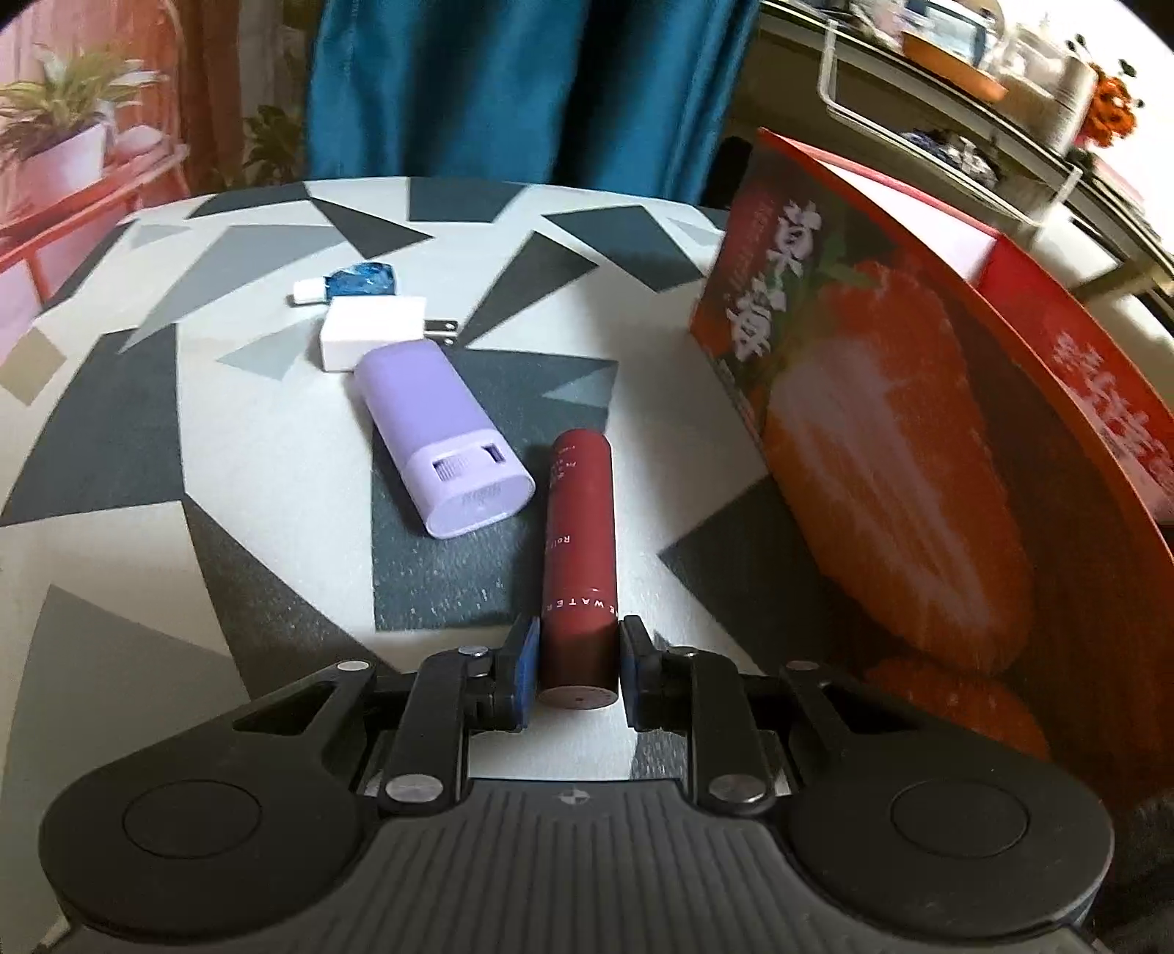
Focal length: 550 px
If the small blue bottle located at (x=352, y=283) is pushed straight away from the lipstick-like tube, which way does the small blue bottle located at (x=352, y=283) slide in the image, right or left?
left
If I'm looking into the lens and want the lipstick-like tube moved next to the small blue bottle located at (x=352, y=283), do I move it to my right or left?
right
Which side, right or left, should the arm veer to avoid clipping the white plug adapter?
right
